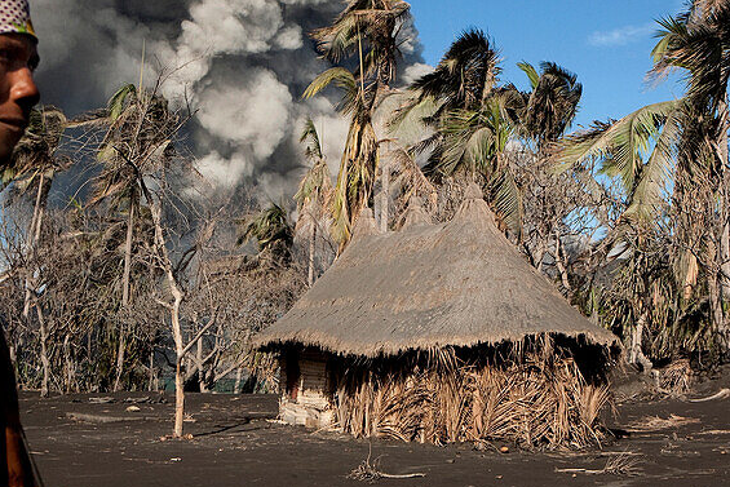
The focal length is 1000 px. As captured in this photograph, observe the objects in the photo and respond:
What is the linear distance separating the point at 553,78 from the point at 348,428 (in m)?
15.1

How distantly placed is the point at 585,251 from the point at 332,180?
26.4 ft

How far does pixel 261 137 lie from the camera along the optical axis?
52249 millimetres

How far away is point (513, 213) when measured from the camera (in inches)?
1088

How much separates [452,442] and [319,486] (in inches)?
214

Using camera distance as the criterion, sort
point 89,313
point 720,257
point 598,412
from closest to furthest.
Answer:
point 598,412
point 720,257
point 89,313

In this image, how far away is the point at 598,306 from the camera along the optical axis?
3212 cm

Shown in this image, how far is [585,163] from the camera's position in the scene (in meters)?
28.2

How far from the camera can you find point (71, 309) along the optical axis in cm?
3125

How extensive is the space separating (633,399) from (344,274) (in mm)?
9694

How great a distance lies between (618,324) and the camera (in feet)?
107

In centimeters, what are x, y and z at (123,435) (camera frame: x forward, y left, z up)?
(1933, 466, -371)

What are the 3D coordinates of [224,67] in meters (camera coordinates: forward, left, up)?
(52.08, 7.31, 9.12)

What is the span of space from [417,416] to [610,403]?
395cm

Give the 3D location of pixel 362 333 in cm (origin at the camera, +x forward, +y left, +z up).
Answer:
(1872, 5, -168)

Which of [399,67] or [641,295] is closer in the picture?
[641,295]

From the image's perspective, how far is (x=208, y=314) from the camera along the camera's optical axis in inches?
1283

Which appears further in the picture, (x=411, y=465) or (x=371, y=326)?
(x=371, y=326)

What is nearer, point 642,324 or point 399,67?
point 642,324

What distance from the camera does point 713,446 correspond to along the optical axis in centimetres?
1764

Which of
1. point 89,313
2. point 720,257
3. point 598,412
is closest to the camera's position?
point 598,412

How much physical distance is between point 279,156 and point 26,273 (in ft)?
80.7

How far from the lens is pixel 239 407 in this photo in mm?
27510
